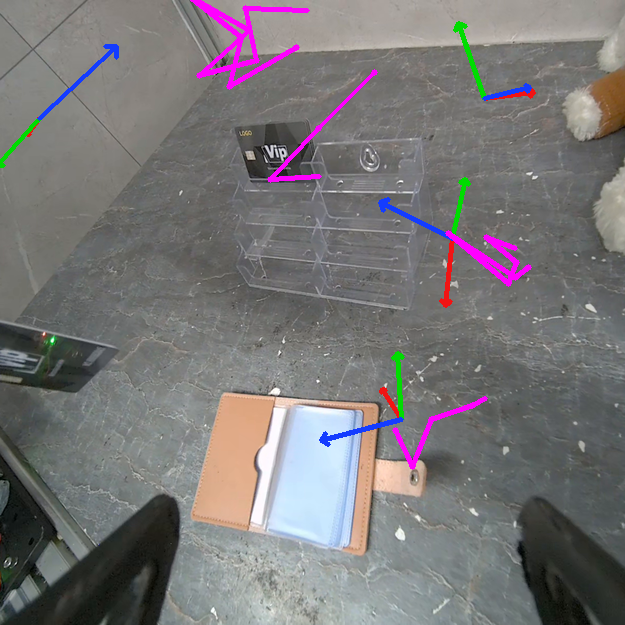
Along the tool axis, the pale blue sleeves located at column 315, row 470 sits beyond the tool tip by 14.0 cm.
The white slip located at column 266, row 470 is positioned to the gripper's left.
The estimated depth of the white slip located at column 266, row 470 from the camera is 30.1 cm.
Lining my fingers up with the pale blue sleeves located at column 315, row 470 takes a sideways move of 2.7 cm to the left.
